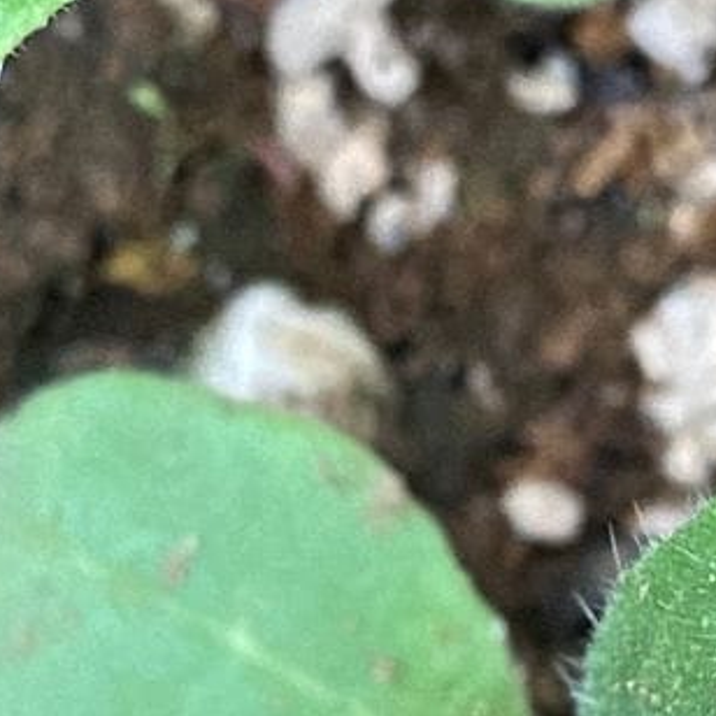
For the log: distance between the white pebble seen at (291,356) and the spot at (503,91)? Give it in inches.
0.9 in
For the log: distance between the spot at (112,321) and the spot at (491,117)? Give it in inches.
1.2 in
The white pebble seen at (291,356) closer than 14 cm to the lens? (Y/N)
N
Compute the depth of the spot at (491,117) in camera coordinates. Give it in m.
0.259 m
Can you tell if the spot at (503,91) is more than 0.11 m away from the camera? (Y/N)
Y
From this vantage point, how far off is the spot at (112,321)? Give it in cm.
26.0 cm
